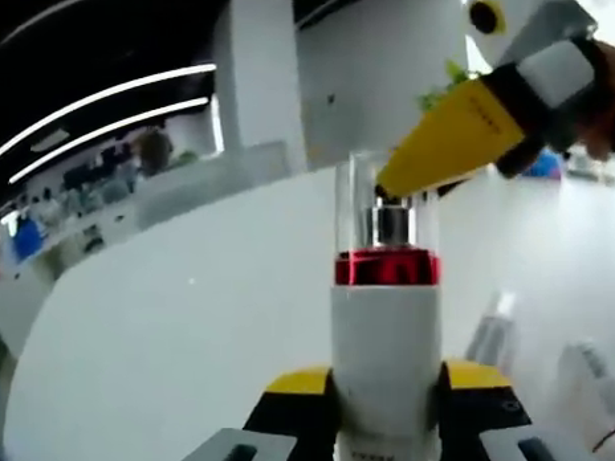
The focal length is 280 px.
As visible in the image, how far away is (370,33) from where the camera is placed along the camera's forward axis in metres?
2.192

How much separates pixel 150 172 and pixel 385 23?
3.170m

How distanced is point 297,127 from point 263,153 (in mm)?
1042

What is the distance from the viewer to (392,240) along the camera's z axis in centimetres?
8.9

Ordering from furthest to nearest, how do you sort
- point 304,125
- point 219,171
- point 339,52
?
1. point 304,125
2. point 339,52
3. point 219,171

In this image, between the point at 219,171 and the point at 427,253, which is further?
the point at 219,171

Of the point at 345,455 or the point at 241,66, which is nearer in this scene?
the point at 345,455

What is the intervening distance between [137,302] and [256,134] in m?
2.357

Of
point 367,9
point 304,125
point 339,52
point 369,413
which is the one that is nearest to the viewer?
point 369,413

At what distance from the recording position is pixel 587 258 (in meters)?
0.217

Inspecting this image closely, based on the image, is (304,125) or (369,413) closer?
(369,413)

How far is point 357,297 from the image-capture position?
8.6 centimetres

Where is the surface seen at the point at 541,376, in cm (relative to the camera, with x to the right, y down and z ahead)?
(15.6, 10.4, 12.3)

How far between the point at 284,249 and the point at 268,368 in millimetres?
241

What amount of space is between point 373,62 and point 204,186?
80.50 inches

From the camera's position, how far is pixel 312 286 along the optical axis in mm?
319

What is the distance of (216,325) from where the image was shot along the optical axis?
282 mm

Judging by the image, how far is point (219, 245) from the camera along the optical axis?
516 mm

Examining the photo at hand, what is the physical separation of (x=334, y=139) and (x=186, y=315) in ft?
9.695

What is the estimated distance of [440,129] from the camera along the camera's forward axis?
71mm

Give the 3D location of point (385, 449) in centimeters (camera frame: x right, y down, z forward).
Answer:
(2.3, 7.8, 7.5)

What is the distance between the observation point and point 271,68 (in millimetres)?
2341

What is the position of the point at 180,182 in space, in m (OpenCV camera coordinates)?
(-0.567, -0.211, 1.137)
